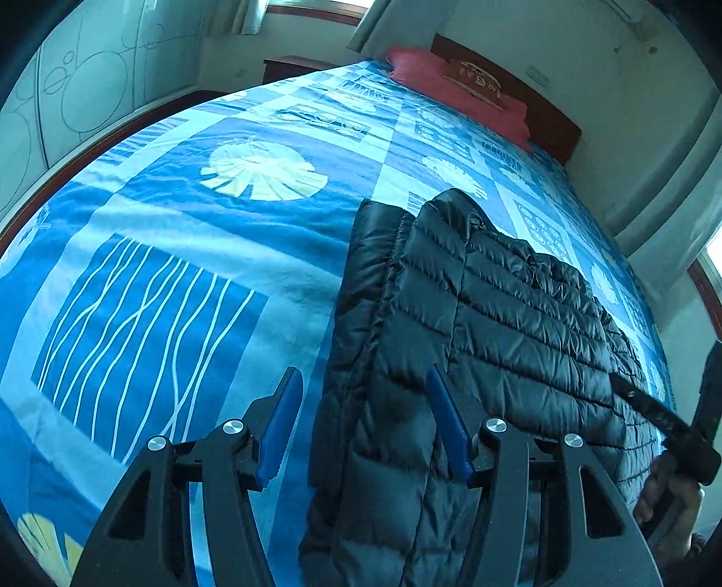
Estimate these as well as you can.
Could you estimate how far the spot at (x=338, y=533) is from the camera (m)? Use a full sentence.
Along the camera's viewing axis, the spot at (x=338, y=533) is 0.084 metres out.
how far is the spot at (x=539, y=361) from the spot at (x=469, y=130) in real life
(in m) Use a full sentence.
distance from the spot at (x=469, y=130) to the spot at (x=539, y=361) is roughly 0.967 metres
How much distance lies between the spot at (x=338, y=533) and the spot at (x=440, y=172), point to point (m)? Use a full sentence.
The estimated distance from the spot at (x=440, y=172) to the spot at (x=338, y=533) is 0.487 metres.
